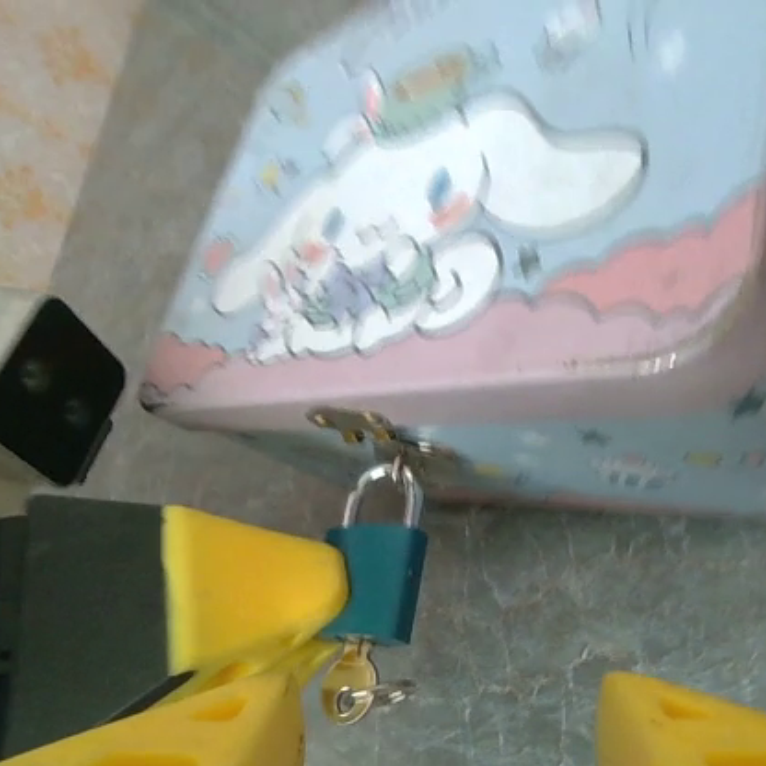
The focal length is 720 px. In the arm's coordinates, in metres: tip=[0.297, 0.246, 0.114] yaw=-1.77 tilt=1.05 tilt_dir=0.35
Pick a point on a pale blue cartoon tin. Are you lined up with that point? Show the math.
Pale blue cartoon tin: at (551, 277)
Going straight down, the gripper lands at: (749, 712)
Offset right in the picture: about 0.012 m (as if seen from straight overhead; perspective puts the point's pixel left of the landing spot)
Offset up in the picture: about 0.068 m
Picture right, in the arm's axes = (cos(yaw), sin(yaw)) = (cos(-1.77), sin(-1.77)) = (-0.198, -0.980)
Picture up, in the arm's axes = (-sin(yaw), cos(yaw)) = (0.980, -0.198)
Move = offset right * picture right + offset up * picture up = 0.012 * (-0.198, -0.980) + 0.068 * (0.980, -0.198) = (0.064, -0.025) m
Target = tip + move = (0.297, 0.246) + (0.064, -0.025) = (0.361, 0.221) m
Distance to move = sqrt(0.064^2 + (-0.025)^2) = 0.069 m
Lined up (within 0.02 m)? 0.069 >= 0.02, so no
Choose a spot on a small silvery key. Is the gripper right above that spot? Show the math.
Small silvery key: at (348, 695)
Going straight down, the gripper lands at: (749, 712)
Offset right in the picture: about -0.053 m
Offset up in the picture: about 0.004 m
Picture right, in the arm's axes = (cos(yaw), sin(yaw)) = (cos(-1.77), sin(-1.77)) = (-0.198, -0.980)
Picture up, in the arm's axes = (-sin(yaw), cos(yaw)) = (0.980, -0.198)
Move = offset right * picture right + offset up * picture up = -0.053 * (-0.198, -0.980) + 0.004 * (0.980, -0.198) = (0.014, 0.051) m
Target = tip + move = (0.297, 0.246) + (0.014, 0.051) = (0.311, 0.297) m
Distance to move = sqrt(0.014^2 + 0.051^2) = 0.053 m
Lined up (within 0.02 m)? 0.053 >= 0.02, so no
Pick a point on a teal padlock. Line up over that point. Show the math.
Teal padlock: at (376, 579)
Going straight down, the gripper lands at: (749, 712)
Offset right in the picture: about -0.046 m
Offset up in the picture: about 0.026 m
Picture right, in the arm's axes = (cos(yaw), sin(yaw)) = (cos(-1.77), sin(-1.77)) = (-0.198, -0.980)
Picture up, in the arm's axes = (-sin(yaw), cos(yaw)) = (0.980, -0.198)
Move = offset right * picture right + offset up * picture up = -0.046 * (-0.198, -0.980) + 0.026 * (0.980, -0.198) = (0.035, 0.040) m
Target = tip + move = (0.297, 0.246) + (0.035, 0.040) = (0.332, 0.286) m
Distance to move = sqrt(0.035^2 + 0.040^2) = 0.053 m
Lined up before moving (within 0.02 m)? 0.053 >= 0.02, so no
